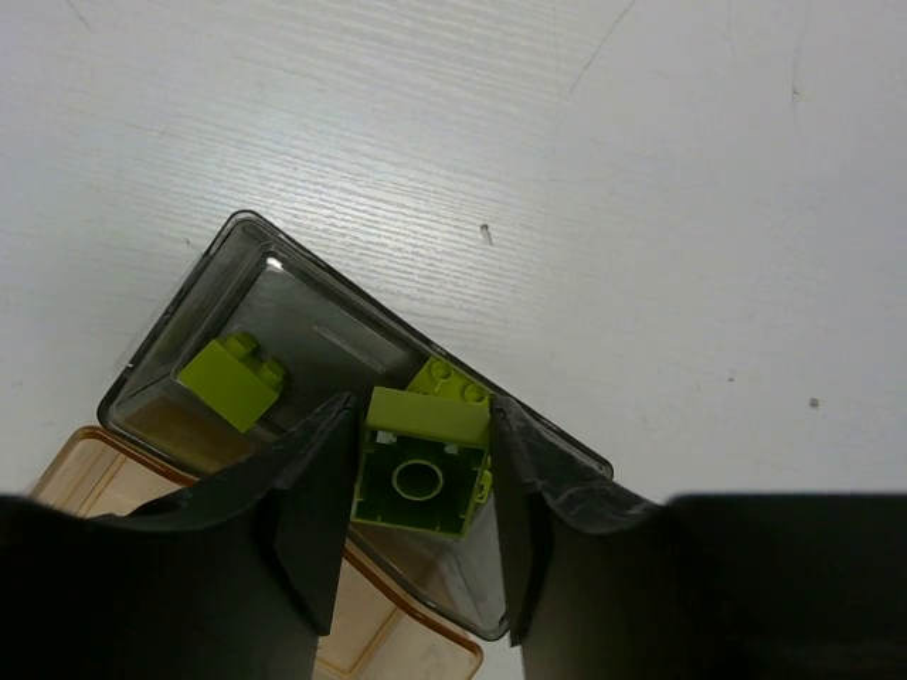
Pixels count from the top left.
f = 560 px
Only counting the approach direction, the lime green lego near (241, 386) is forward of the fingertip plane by 35 mm.
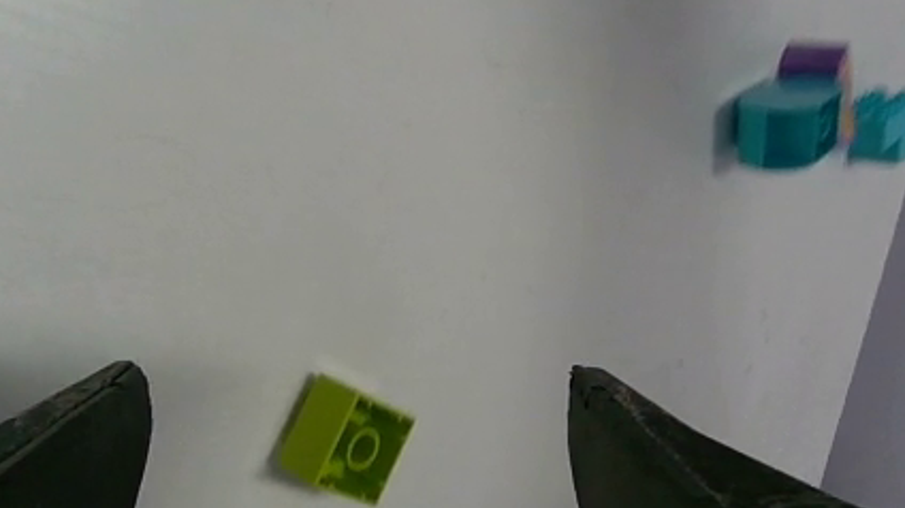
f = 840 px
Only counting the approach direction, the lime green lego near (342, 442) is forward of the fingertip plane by 47 mm.
